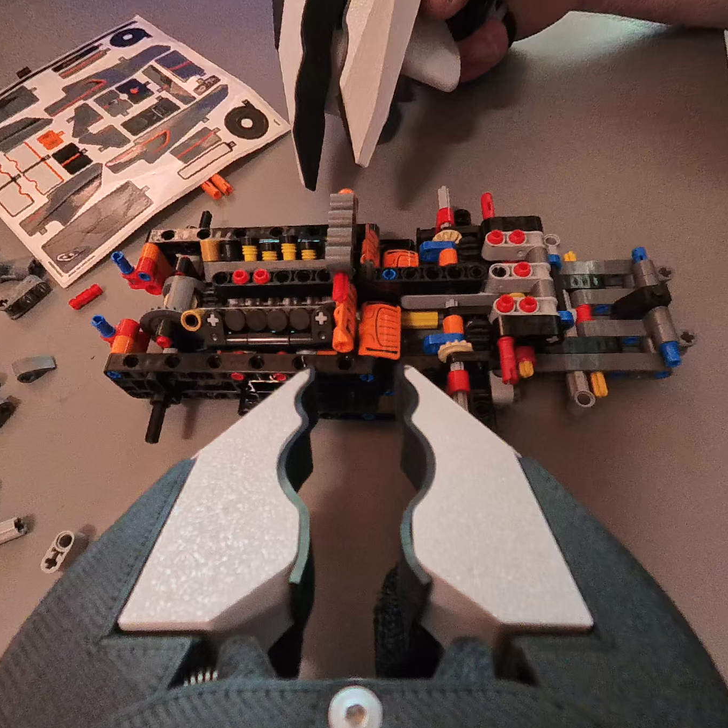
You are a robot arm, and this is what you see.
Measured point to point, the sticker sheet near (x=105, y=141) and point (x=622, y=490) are 31.0 cm apart.
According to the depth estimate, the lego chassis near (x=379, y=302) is 17.0 cm from the camera.
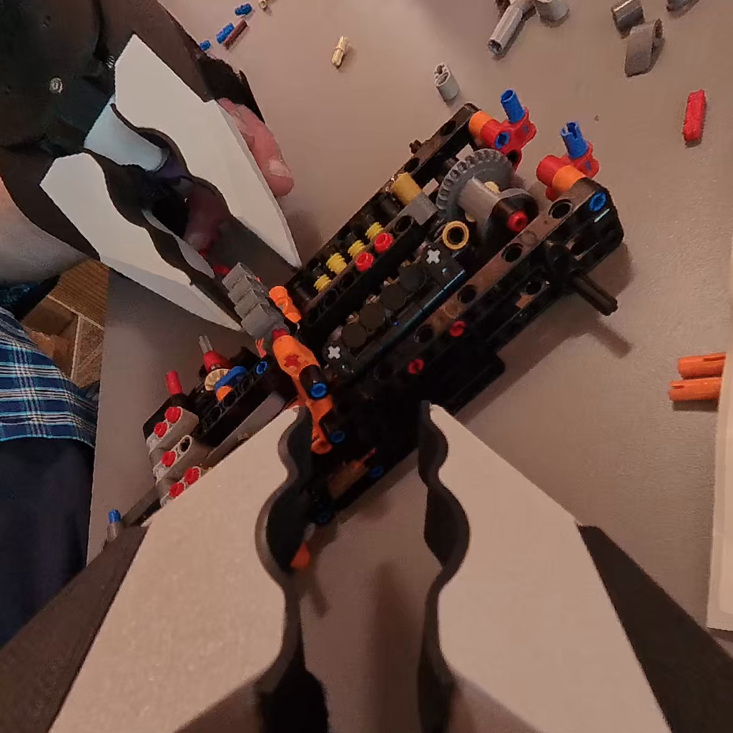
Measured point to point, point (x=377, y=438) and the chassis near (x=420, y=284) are 4.8 cm apart.
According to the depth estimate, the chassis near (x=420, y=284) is 17.3 cm from the camera.
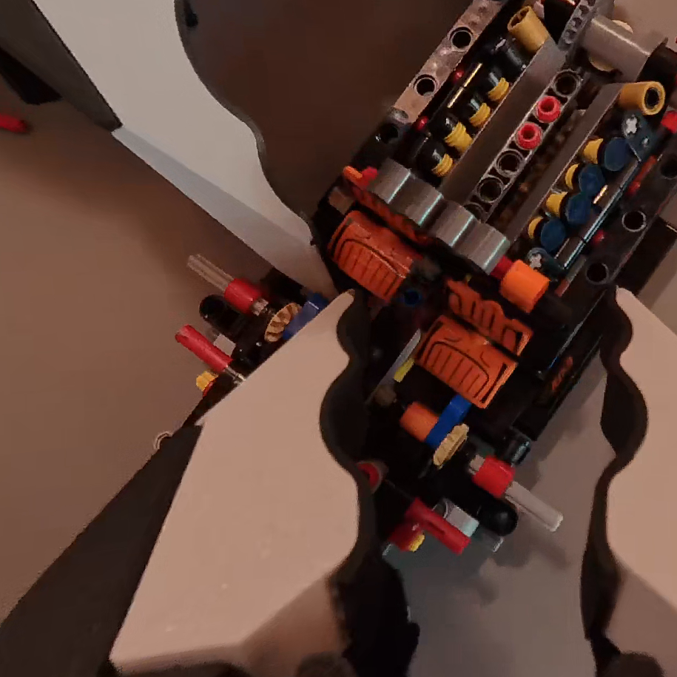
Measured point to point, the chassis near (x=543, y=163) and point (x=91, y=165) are 14.2 cm apart.
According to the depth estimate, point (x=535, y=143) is 13.7 cm from the camera.
